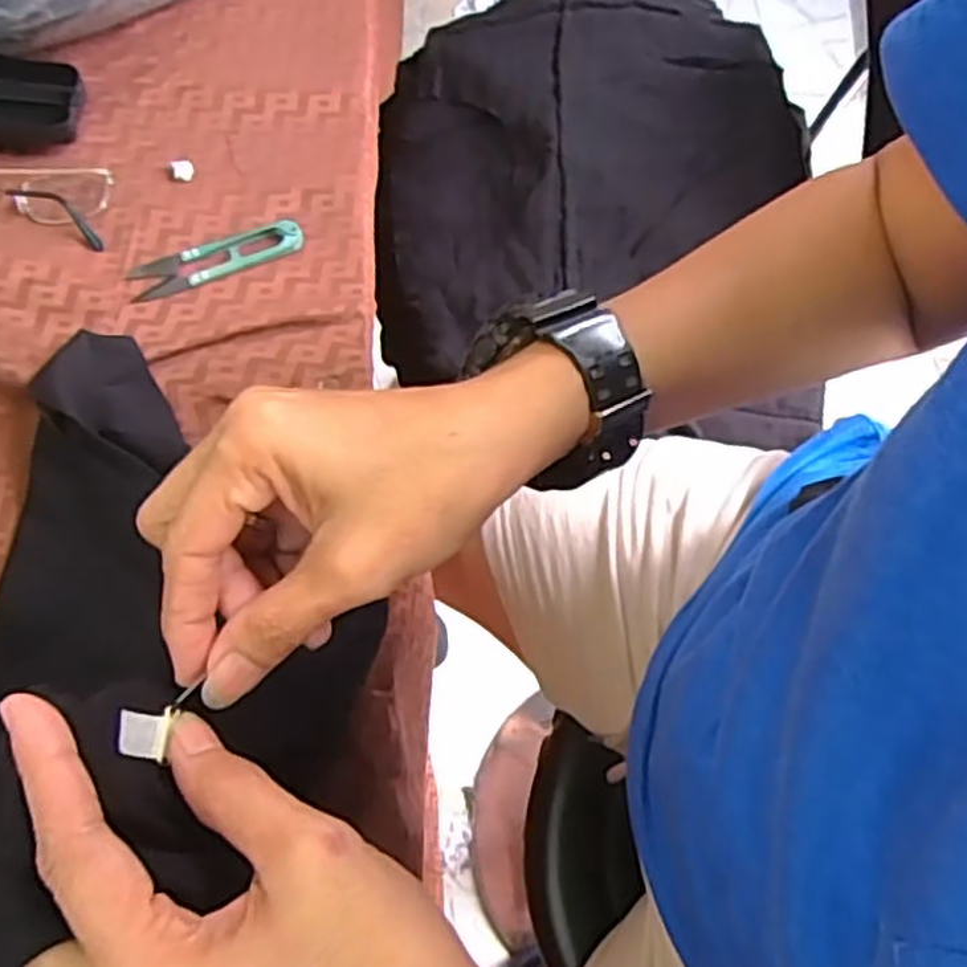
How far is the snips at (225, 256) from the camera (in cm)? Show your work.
Edges: (131, 300), (305, 239)
Real size ≈ 10.5 cm
Apparent size = √((305 - 131)² + (300 - 239)²) = 184 px
Focal length ≈ 860 px
Depth = focal length · real size / apparent size = 860 · 10.5 / 184 = 49.1 cm
